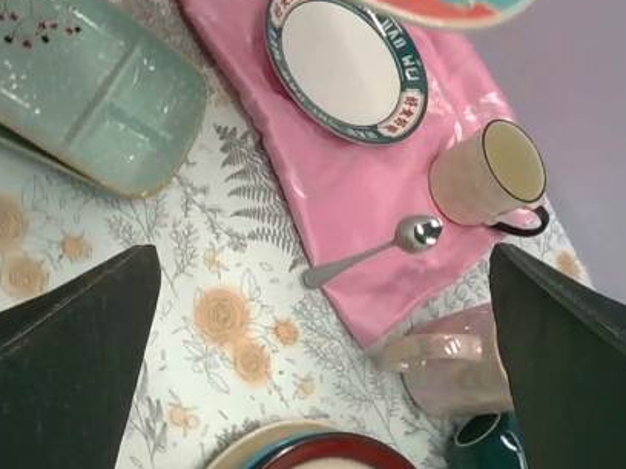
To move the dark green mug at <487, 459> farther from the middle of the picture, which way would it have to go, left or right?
right
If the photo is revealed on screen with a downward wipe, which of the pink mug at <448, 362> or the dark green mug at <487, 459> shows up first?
the pink mug
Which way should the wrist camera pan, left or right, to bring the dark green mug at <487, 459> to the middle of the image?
right
